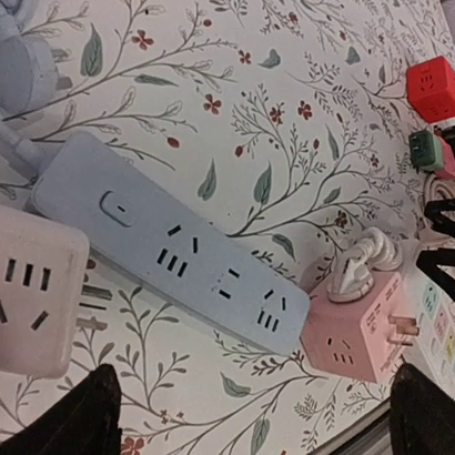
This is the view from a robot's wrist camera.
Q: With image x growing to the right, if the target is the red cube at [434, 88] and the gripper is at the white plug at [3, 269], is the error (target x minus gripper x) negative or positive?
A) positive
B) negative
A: A
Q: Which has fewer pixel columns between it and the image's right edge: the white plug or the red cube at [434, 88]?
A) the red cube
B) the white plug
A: A
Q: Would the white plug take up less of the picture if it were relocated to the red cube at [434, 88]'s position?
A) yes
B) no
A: A
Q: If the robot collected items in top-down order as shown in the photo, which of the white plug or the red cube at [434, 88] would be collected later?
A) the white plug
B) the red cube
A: A
